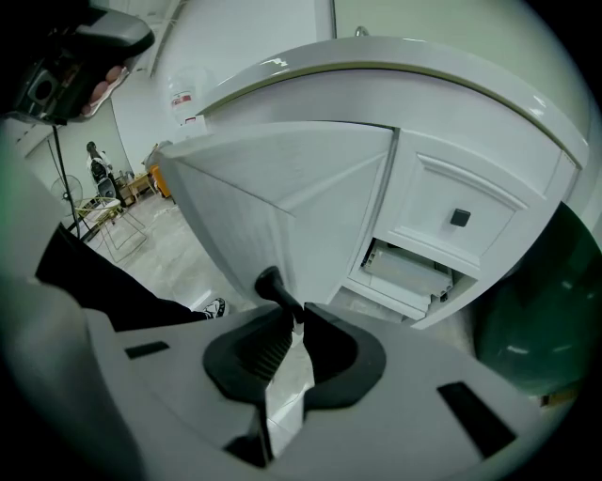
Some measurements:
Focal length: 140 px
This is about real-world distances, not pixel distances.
Prompt: how far the point at 388,142 from the point at 413,297
Response: 456 mm.

Prompt: From the camera's point of view, is the point at 197,296 or the point at 405,137 farther away?
Response: The point at 197,296.

Prompt: how far behind the point at 206,124, depth-wise, is the point at 176,233?
Response: 656 mm.

Prompt: Is the point at 175,230 out past 2000 mm from the camera?
Response: No.

